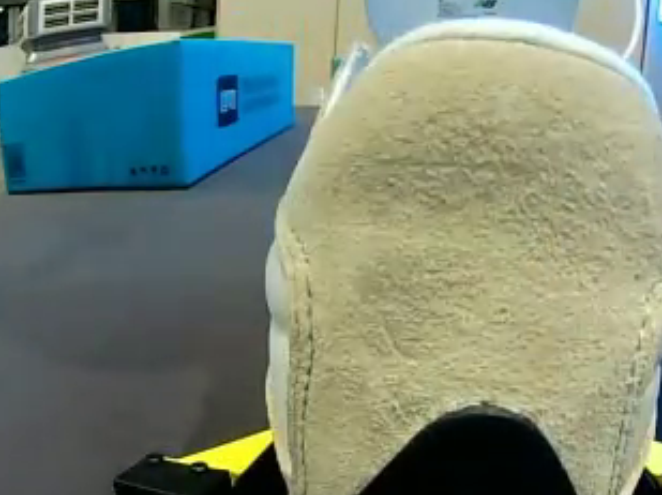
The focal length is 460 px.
How far away from the viewer does point 592,316 sit? Tell me briefly.
The range from the camera to point 592,316 is 5.6cm.
what is distance of point 245,266 to the camera
Tell me briefly.
The estimated depth of point 245,266 from the camera is 26.7cm.
Estimate how far from the lens point 264,365 is. Tell me briefly.
Along the camera's viewing axis, point 264,365 is 18.3cm out.
Tell me the distance between the camera and point 146,3. Tell me briefly.
The range from the camera to point 146,3 is 608.5cm.
Can you tell how far point 243,56 is from the camera? Tell me briefly.
The estimated depth of point 243,56 from the camera is 50.8cm.
Which one's further back, point 161,13 or point 136,181? Use a full sentence.
Of point 161,13 and point 136,181, the one with the larger depth is point 161,13.
